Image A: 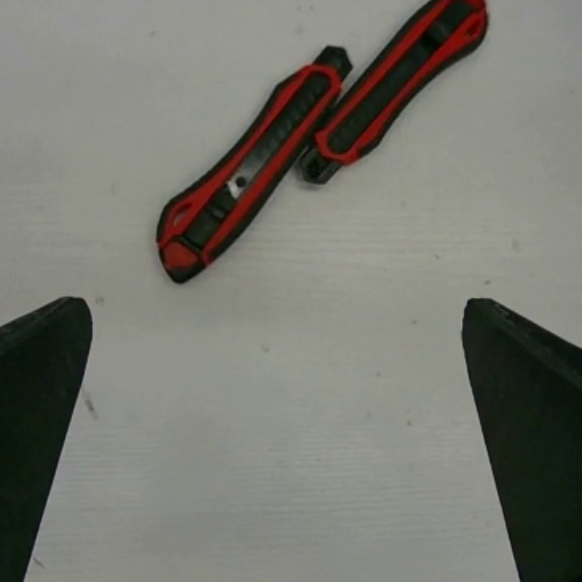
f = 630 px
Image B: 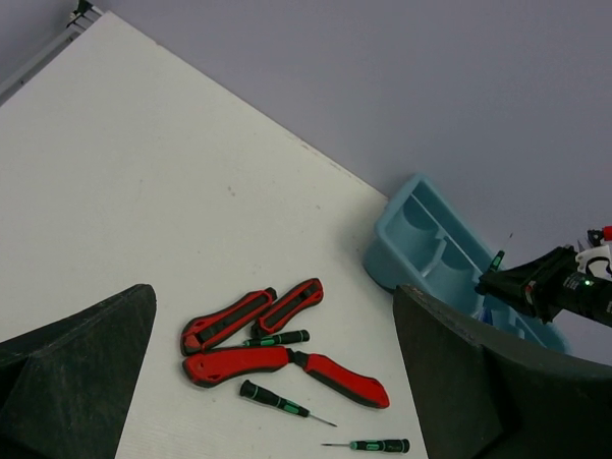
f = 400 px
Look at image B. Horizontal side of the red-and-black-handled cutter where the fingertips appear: right
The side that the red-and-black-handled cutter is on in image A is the right.
